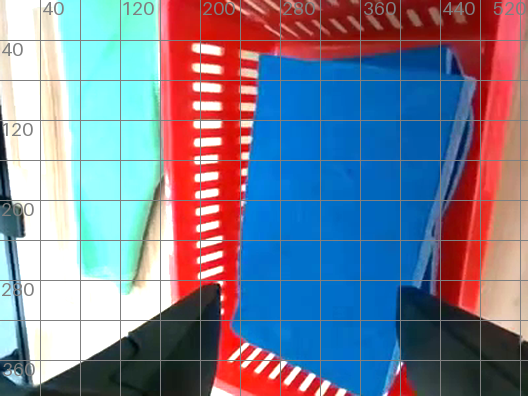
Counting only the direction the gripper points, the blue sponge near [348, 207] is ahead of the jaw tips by 3.2 centimeters.
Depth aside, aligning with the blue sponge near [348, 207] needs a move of 1.4 centimeters right and 1.5 centimeters up.
